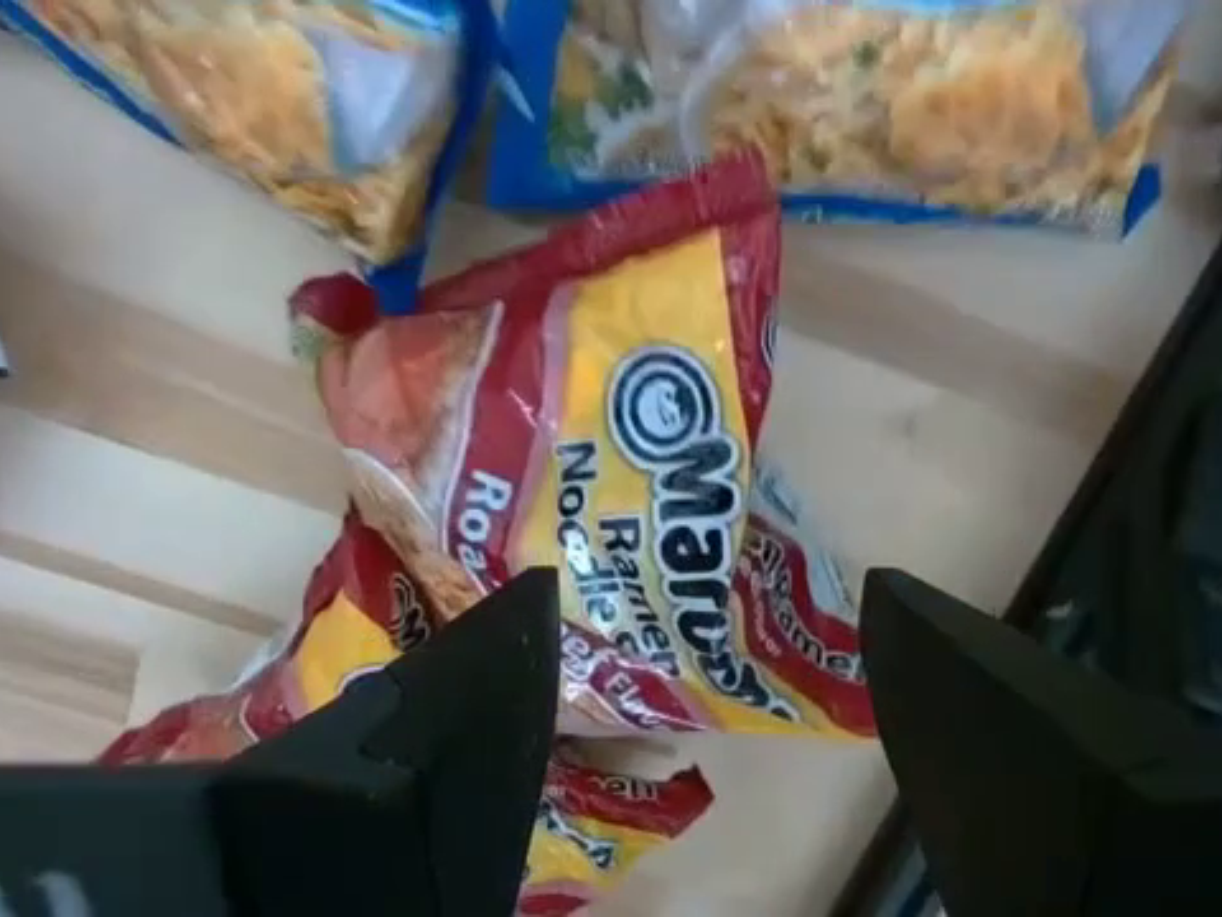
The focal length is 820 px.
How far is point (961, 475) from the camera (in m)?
0.216
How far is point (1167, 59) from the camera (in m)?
0.155
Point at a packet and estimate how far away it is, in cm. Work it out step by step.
Location: (930, 110)
Edge pixels: (497, 117), (1157, 117)
Size in the image = 1157 - 497 = 660 px
True size: about 13.0 cm
Depth = focal length * true size / size in the image = 820 * 13.0 / 660 = 16.2 cm
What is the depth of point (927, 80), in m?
0.152
